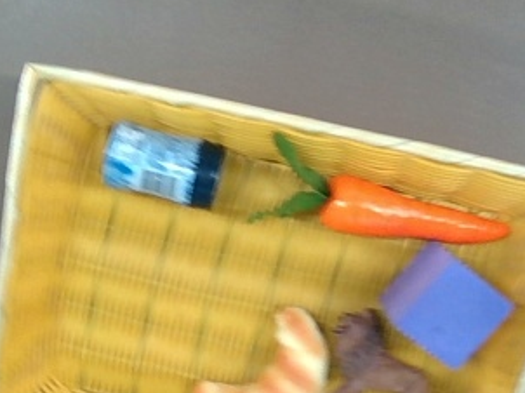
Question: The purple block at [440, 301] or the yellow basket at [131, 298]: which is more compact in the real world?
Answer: the purple block

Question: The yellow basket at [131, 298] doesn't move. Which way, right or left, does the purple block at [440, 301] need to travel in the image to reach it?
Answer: left

